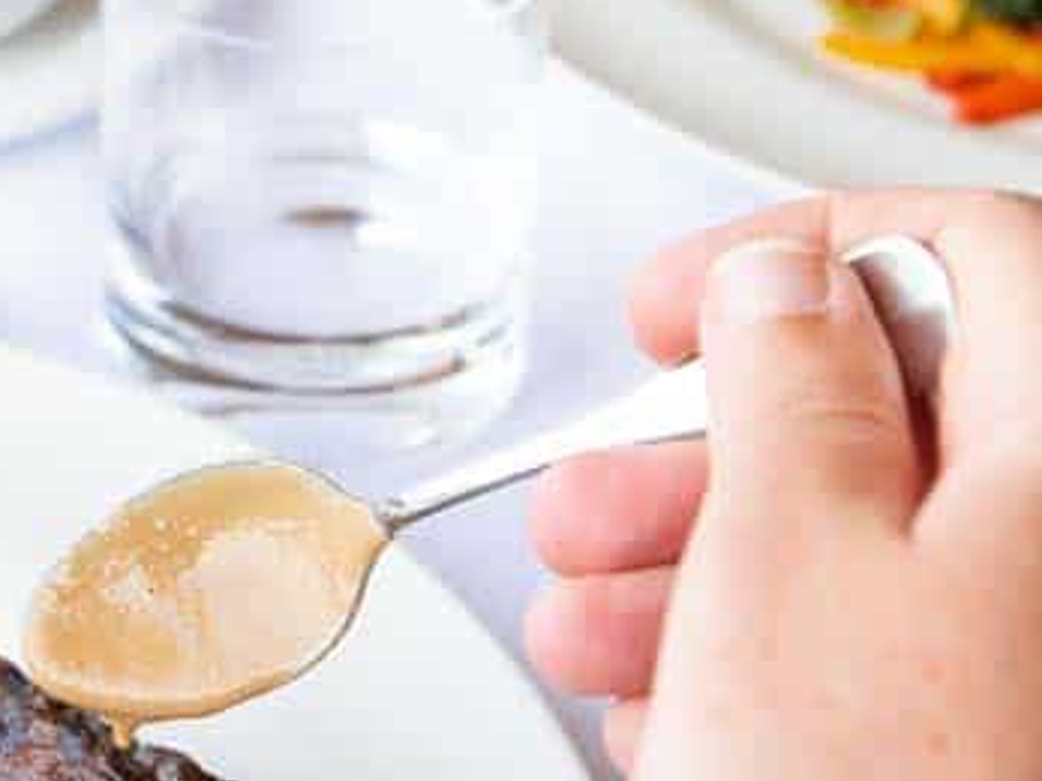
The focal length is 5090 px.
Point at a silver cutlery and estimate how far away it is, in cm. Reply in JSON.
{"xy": [370, 527], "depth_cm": 76.3}
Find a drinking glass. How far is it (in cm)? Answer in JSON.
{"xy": [325, 118], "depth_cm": 88.0}
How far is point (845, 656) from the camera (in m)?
0.65
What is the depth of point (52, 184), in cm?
89.4
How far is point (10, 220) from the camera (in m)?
0.89
